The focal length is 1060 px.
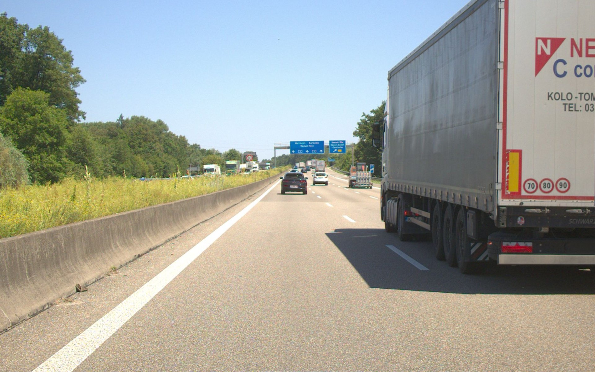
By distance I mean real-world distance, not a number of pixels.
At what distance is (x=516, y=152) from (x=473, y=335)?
2789 millimetres

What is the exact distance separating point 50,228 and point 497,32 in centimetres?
644

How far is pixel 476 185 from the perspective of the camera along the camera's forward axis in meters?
15.2

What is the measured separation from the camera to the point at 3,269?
10571 mm

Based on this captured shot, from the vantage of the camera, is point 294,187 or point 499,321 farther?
point 294,187

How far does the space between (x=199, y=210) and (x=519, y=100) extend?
65.9 ft

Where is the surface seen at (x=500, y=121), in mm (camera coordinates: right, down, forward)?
(2573, -761, 13341)

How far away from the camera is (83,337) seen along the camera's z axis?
10.4 meters

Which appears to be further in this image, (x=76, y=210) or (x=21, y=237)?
(x=76, y=210)

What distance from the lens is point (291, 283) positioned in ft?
51.3

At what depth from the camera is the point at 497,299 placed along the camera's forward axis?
13.8 metres

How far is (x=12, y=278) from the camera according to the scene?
10.9 metres

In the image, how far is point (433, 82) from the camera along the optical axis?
790 inches

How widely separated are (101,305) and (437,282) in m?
5.47

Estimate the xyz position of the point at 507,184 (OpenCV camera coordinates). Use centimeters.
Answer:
(256, 3, 1280)

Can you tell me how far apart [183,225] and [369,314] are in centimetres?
1529

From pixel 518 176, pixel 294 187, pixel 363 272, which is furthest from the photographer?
pixel 294 187

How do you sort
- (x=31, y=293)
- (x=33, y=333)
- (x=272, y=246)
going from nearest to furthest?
(x=33, y=333), (x=31, y=293), (x=272, y=246)

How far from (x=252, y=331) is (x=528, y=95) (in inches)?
163

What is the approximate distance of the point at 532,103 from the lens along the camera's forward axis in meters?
12.1

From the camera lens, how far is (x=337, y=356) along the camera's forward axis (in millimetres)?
9390

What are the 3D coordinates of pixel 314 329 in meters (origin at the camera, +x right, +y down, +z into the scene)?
(0.20, 1.51, 10.94)

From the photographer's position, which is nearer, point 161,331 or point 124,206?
point 161,331
